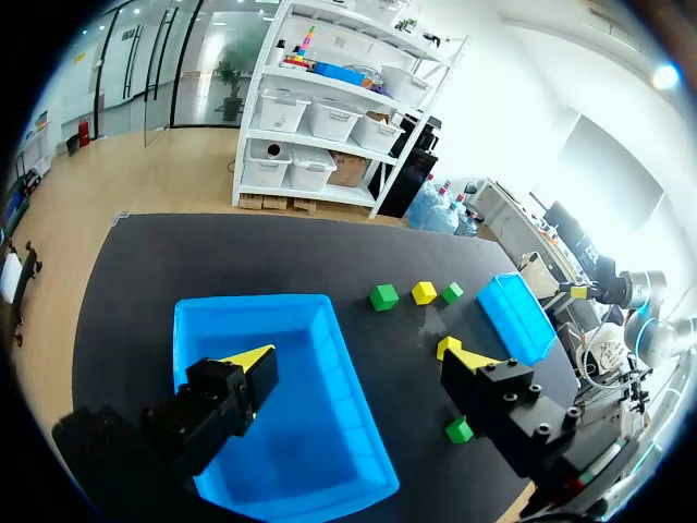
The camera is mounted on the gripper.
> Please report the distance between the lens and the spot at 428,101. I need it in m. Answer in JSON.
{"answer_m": 1.24}
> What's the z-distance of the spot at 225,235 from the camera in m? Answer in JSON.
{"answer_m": 0.33}
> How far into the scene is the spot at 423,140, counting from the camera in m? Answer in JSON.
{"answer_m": 1.59}
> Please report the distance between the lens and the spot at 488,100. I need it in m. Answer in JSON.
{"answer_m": 1.87}
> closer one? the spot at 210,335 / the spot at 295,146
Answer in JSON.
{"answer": "spot at 210,335"}
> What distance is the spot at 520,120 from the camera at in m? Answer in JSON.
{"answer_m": 2.07}
